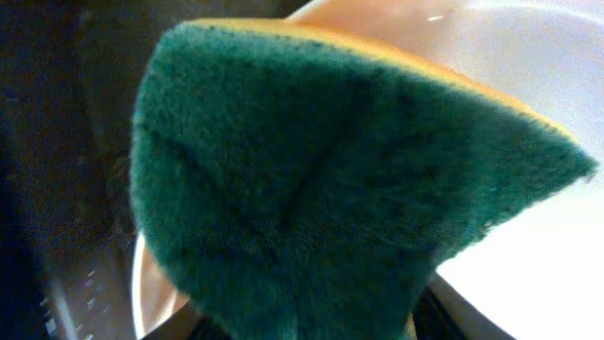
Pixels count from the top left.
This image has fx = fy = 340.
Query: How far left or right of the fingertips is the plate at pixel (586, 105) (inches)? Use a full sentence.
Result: I need to move sideways to line up with the plate at pixel (586, 105), and the move is 3.0 inches right.
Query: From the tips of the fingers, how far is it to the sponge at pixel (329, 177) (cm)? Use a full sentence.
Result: The Euclidean distance from the gripper fingertips to the sponge at pixel (329, 177) is 3.6 centimeters.
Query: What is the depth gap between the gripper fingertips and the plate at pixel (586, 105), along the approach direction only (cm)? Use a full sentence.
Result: Measured along the approach axis, the fingertips are short of the plate at pixel (586, 105) by 2.4 centimeters.
